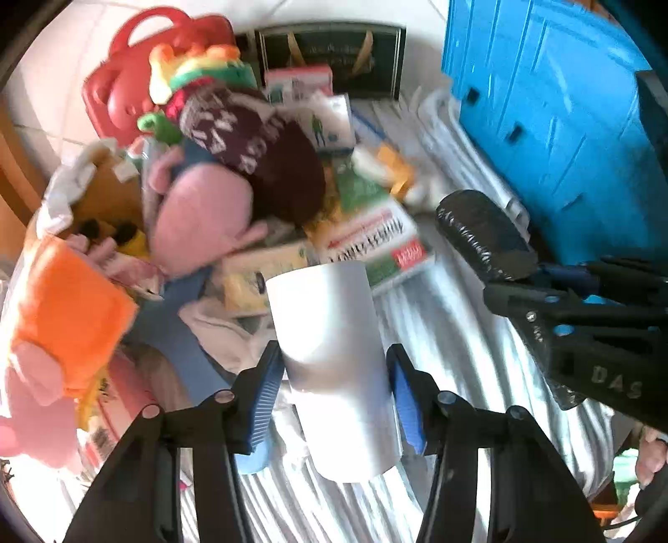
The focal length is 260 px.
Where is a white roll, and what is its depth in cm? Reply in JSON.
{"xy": [334, 359], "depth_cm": 9.5}
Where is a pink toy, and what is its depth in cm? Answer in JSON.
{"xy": [201, 222], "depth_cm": 18.4}
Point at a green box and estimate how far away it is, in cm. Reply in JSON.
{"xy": [376, 242], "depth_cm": 20.0}
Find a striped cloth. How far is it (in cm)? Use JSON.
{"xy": [451, 318], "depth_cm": 19.9}
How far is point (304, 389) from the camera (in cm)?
9.8
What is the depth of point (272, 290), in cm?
10.5
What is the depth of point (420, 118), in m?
0.359
